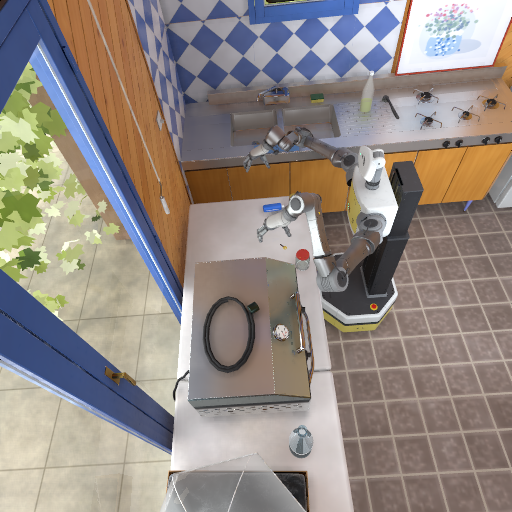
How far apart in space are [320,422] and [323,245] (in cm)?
82.1

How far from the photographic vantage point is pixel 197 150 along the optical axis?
8.708 feet

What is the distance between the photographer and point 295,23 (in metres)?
2.526

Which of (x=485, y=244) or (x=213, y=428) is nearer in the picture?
(x=213, y=428)

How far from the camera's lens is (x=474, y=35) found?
2.615 meters

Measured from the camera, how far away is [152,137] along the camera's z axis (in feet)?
6.593

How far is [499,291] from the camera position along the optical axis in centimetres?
282.7

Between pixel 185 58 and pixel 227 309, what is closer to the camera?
pixel 227 309

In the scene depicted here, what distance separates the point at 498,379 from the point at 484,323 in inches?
15.37

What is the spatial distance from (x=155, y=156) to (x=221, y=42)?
3.672ft

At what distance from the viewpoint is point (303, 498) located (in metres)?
1.423

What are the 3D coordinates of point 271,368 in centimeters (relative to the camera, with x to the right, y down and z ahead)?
(6.2, 45.0, 154.1)

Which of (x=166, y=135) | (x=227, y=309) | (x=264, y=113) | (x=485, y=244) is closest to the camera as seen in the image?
(x=227, y=309)

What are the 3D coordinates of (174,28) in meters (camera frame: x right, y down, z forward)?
(-0.533, -1.487, 2.518)

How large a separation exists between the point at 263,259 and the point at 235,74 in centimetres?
165.4

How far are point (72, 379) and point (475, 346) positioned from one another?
2.553 m

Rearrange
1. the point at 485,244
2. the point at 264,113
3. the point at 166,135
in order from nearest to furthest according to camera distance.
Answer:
the point at 166,135, the point at 264,113, the point at 485,244

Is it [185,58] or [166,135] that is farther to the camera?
[185,58]

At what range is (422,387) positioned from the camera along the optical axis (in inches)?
98.11

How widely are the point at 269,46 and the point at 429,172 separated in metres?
1.442

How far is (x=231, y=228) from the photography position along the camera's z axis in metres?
2.400

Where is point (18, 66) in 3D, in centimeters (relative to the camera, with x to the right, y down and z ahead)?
(-55.5, -44.3, 90.0)

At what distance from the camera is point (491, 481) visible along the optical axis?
2180mm
